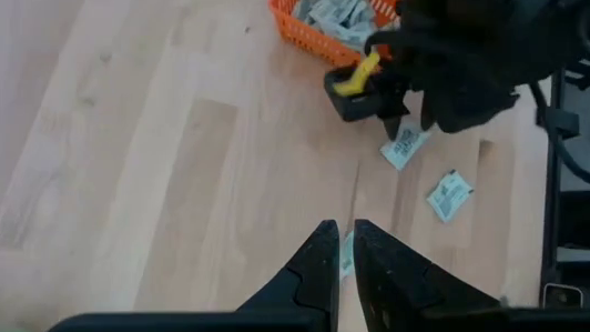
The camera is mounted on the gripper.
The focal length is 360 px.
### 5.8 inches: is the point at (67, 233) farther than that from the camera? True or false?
True.

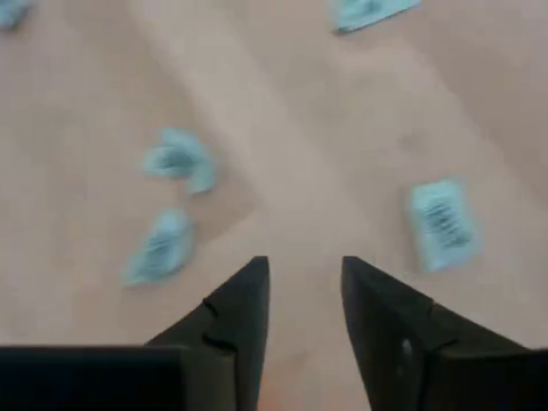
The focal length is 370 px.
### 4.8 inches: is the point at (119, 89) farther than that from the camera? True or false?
True.

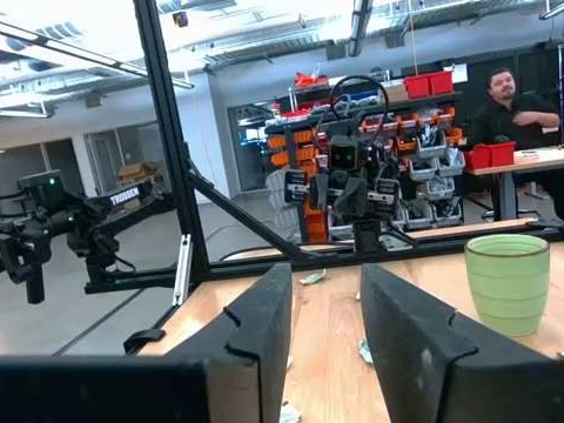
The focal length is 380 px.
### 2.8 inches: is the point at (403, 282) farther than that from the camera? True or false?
True.

